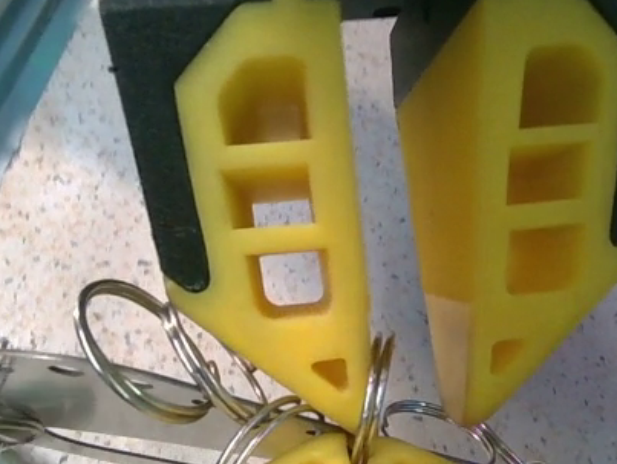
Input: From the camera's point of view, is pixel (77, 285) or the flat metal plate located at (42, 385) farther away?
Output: pixel (77, 285)
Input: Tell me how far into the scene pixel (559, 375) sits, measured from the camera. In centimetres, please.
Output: about 25.6cm
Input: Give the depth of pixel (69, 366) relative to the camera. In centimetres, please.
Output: about 13.3cm
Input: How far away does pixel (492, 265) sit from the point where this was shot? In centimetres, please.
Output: about 7.9cm
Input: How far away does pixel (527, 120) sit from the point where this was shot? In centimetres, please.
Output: about 8.4cm
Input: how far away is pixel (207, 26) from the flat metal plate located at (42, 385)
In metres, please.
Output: about 0.103m
